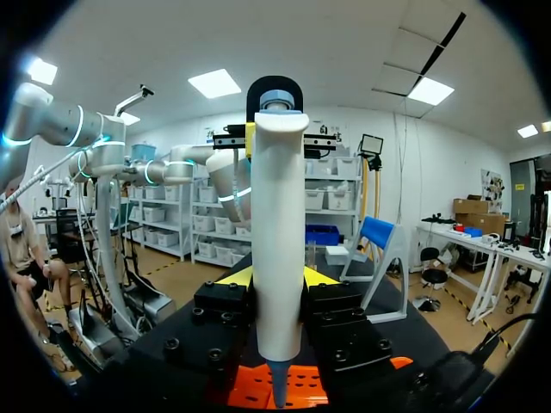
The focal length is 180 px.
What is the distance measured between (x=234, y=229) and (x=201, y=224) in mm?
501

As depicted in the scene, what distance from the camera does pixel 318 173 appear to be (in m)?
2.199

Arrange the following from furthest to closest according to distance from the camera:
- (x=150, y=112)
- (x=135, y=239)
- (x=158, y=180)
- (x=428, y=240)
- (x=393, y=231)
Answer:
(x=135, y=239) > (x=150, y=112) > (x=428, y=240) > (x=158, y=180) > (x=393, y=231)

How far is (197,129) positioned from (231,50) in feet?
6.576

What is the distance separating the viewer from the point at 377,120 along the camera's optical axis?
2493 millimetres

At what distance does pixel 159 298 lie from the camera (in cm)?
94.5

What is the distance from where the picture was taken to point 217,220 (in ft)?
7.997

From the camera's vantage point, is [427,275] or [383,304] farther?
[427,275]

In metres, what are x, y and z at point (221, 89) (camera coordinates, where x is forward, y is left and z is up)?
(2.183, 0.836, 1.611)

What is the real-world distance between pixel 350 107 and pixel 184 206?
10.831 feet

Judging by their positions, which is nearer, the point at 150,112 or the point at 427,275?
the point at 427,275

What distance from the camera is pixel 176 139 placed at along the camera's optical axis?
3175mm

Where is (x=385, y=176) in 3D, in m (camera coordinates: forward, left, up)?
(2.473, -1.649, 0.378)

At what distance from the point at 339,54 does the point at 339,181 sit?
1.651 metres

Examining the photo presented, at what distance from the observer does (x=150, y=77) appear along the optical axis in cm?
155.8

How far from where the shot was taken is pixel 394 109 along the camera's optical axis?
2.329 m

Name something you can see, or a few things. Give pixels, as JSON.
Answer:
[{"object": "white pipette", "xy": [277, 232]}, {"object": "orange bin", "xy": [298, 385]}]

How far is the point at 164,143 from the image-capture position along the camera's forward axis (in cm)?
324.1
